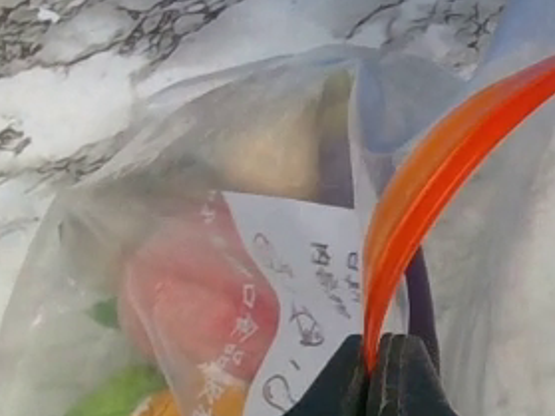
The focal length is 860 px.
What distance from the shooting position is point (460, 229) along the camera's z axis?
0.387 meters

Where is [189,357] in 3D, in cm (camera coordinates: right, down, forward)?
(-2.7, 4.8, 28.2)

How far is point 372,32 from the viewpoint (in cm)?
41.0

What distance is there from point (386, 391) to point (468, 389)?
10.62 inches

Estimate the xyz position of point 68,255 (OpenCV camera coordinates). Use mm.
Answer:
(-79, 19, 353)

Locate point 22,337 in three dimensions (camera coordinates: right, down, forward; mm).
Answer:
(-96, 50, 350)

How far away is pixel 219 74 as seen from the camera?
0.389 meters

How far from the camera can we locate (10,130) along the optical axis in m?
0.372

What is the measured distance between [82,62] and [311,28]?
102 mm

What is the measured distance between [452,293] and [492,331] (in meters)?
0.025

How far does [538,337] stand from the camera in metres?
0.378

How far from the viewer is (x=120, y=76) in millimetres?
386

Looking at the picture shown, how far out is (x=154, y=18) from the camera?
0.395 m

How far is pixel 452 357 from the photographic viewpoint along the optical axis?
370 mm

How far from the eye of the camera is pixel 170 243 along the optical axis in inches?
12.33
